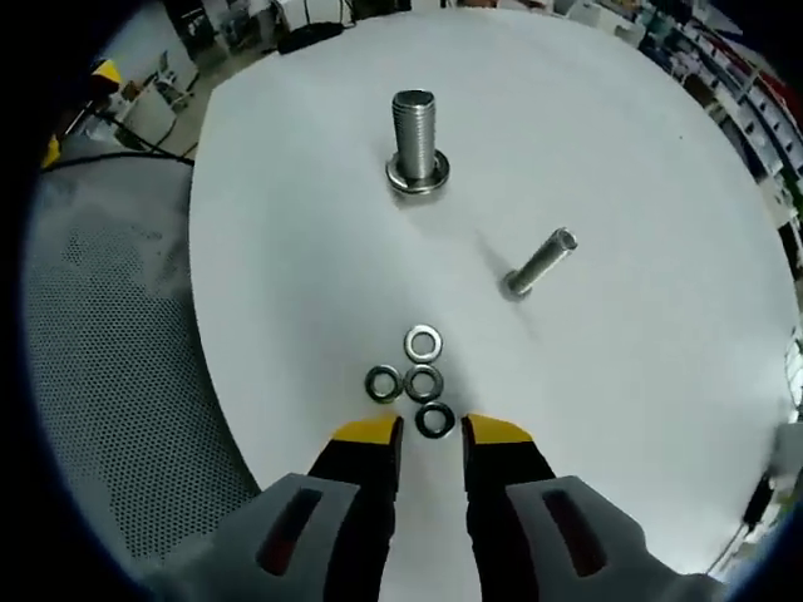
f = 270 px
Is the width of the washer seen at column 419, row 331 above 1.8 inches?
No.
